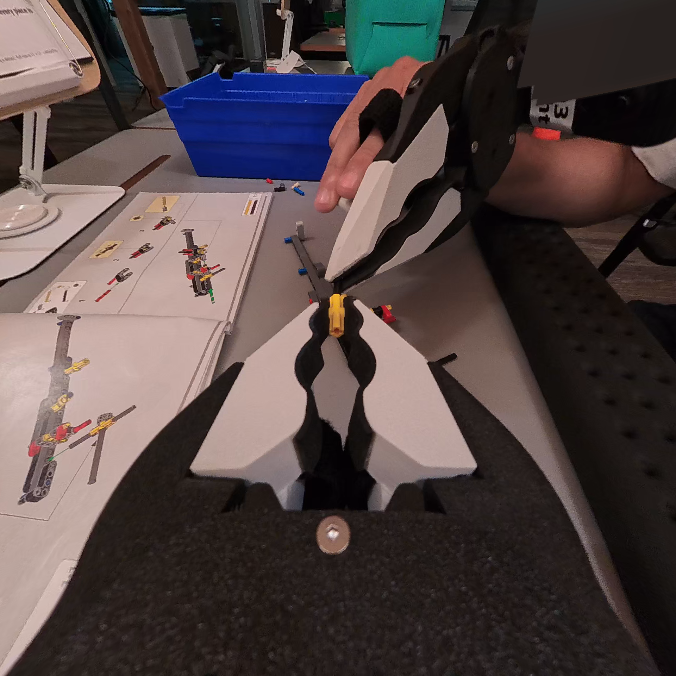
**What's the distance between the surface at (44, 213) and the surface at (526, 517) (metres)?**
0.552

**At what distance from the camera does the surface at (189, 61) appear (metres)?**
3.873

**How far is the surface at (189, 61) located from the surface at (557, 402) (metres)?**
5.731

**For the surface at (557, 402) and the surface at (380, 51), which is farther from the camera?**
surface at (380, 51)

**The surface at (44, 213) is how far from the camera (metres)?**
0.364

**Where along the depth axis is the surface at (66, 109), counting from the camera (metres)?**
3.329

